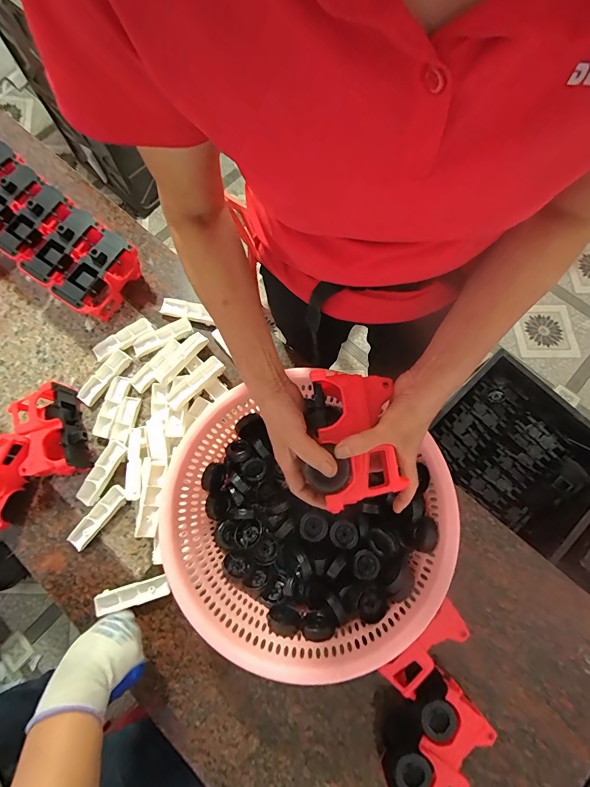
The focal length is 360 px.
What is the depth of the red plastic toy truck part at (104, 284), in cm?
67.8
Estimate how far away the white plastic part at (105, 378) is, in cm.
67.1
